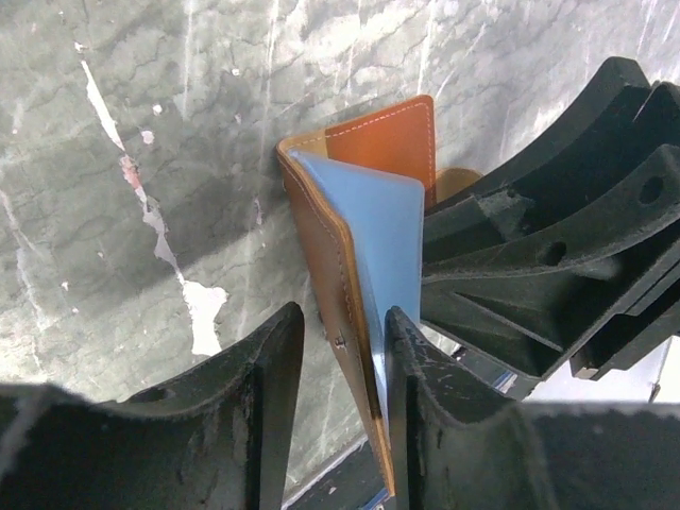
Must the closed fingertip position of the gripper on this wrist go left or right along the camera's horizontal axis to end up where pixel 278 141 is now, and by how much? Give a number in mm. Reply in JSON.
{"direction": "left", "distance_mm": 24}

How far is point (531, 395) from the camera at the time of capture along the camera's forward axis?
1.372 feet

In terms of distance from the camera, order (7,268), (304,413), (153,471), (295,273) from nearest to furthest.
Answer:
(153,471), (7,268), (295,273), (304,413)

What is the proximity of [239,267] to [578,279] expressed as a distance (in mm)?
125

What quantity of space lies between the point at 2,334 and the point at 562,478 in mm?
157

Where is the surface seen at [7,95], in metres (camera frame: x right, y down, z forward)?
(-0.085, -0.041, 0.121)

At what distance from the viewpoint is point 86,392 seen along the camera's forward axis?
0.160 m

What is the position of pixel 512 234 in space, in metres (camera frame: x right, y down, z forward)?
(0.071, -0.008, 0.184)

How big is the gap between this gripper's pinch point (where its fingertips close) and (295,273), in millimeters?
55

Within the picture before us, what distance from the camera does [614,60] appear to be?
149 millimetres

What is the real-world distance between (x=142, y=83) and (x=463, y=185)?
168 mm

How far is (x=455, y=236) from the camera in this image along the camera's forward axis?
0.188 meters

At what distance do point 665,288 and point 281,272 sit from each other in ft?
0.452

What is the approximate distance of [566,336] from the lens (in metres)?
0.163

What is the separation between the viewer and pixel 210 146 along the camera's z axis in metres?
0.158

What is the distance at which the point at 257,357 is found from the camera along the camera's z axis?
0.099m

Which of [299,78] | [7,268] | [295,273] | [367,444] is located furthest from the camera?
[367,444]

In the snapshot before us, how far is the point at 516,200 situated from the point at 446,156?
6.7 cm

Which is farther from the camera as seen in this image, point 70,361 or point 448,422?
point 70,361

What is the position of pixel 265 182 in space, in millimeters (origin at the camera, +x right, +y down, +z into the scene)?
(-28, -27, 175)

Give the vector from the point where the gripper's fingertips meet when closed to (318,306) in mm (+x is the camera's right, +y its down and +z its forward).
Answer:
(-11, 5, 57)

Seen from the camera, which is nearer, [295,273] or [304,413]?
[295,273]

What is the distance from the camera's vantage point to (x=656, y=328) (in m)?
0.147

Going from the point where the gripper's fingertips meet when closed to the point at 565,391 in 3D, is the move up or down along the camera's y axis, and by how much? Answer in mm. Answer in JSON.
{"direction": "down", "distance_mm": 128}

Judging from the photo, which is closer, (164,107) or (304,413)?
(164,107)

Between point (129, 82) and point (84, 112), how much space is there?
15 mm

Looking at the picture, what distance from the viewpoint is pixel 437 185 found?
234 mm
